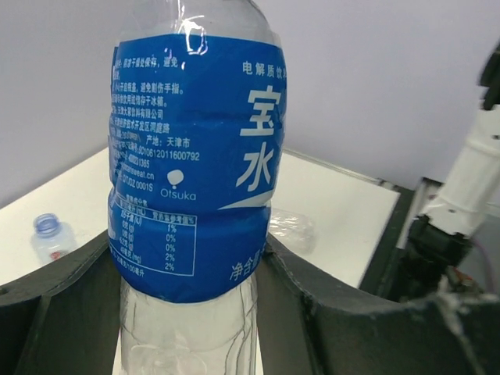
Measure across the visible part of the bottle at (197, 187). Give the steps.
Real size ~ 5.0 cm
Edges: (112, 184), (273, 190)
Size in pixels = sqrt((273 - 112)**2 + (190 - 184)**2) = 161 px
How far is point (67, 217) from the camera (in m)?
0.72
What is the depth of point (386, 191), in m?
0.78
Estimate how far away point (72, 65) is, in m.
0.76
